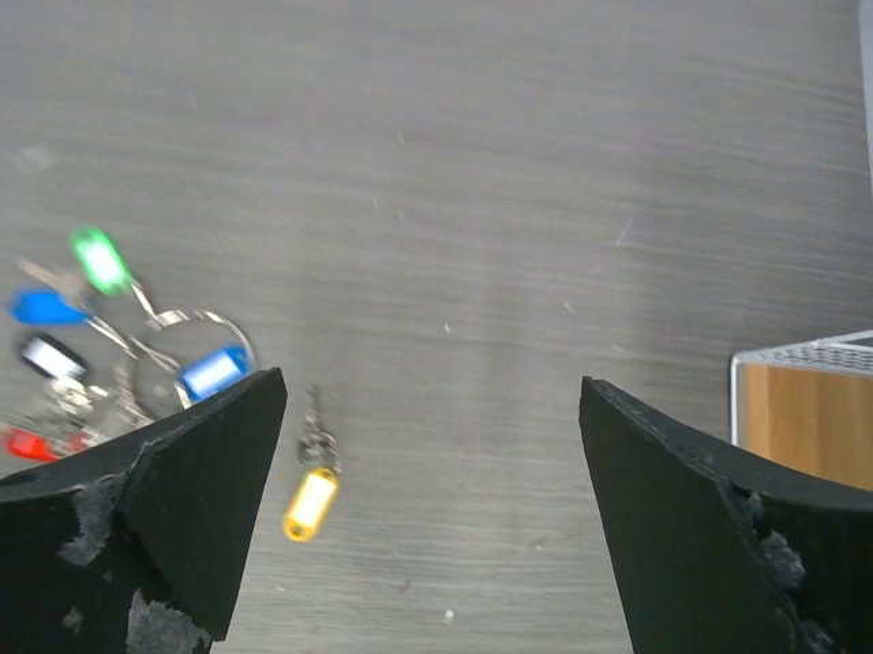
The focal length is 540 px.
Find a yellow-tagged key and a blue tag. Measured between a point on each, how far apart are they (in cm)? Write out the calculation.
Yellow-tagged key: at (314, 497), depth ≈ 34.5 cm
Blue tag: at (32, 305), depth ≈ 34.3 cm
Difference across the image ≈ 22.2 cm
Depth difference = 34.5 - 34.3 = 0.2 cm
Distance = sqrt(difference across the image^2 + depth difference^2) = sqrt(22.2^2 + 0.2^2) = 22.2 cm
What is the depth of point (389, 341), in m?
0.378
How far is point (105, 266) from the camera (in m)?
0.352
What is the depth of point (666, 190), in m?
0.440
